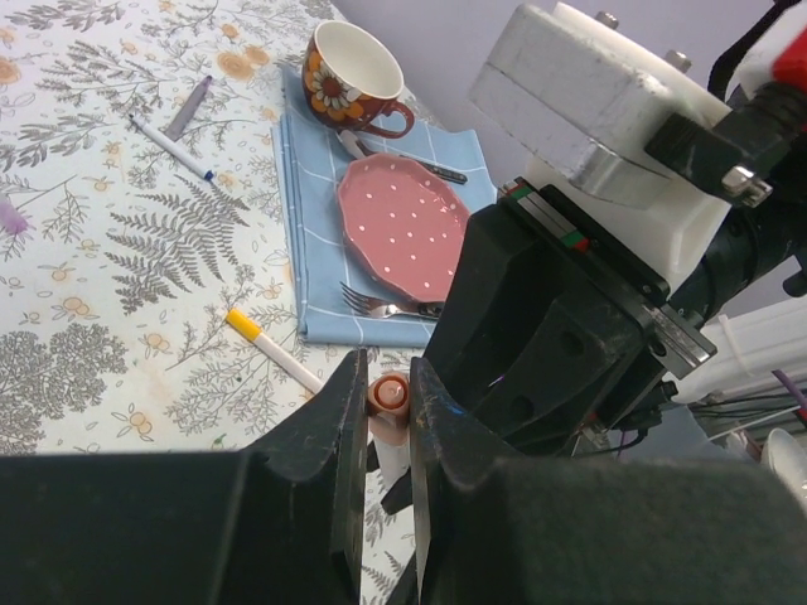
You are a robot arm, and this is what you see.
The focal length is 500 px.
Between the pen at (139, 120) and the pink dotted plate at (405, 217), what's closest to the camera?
the pen

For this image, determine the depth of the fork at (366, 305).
roughly 49.0 centimetres

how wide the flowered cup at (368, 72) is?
roughly 11.3 centimetres

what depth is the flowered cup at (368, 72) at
roughly 57.8 centimetres

